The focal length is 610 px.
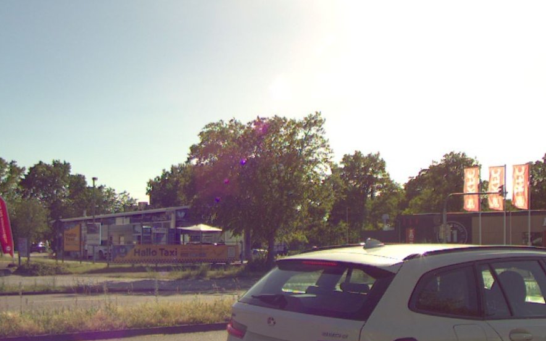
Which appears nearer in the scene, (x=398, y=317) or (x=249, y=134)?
(x=398, y=317)

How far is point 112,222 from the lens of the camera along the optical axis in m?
54.0

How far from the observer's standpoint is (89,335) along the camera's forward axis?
848 cm

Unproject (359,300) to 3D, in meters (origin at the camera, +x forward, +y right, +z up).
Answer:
(3.57, 0.50, -0.72)

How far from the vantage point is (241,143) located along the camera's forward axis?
32444 mm

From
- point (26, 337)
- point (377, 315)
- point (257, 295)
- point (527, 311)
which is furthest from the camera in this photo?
point (26, 337)

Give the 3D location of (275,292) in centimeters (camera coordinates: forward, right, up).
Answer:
(405, 1, -78)

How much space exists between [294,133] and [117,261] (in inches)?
473

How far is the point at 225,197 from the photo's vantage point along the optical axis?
30731 millimetres

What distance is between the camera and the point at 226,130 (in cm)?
3420

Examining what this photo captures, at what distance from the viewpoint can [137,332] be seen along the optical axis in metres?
8.89

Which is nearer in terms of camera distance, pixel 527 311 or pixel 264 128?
pixel 527 311

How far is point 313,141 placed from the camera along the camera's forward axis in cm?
3474

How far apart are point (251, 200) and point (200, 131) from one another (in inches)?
183

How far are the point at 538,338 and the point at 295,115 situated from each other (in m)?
30.2

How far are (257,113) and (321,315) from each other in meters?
30.3

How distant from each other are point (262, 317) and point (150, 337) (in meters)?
5.14

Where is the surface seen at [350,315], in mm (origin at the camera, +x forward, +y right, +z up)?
(3441, 428, -779)

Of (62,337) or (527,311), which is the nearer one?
(527,311)

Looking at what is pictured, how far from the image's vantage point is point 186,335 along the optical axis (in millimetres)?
8759

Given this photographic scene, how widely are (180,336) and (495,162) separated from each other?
56.2 m

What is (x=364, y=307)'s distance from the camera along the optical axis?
354 centimetres

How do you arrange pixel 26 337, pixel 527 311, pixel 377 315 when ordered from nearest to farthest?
pixel 377 315 → pixel 527 311 → pixel 26 337
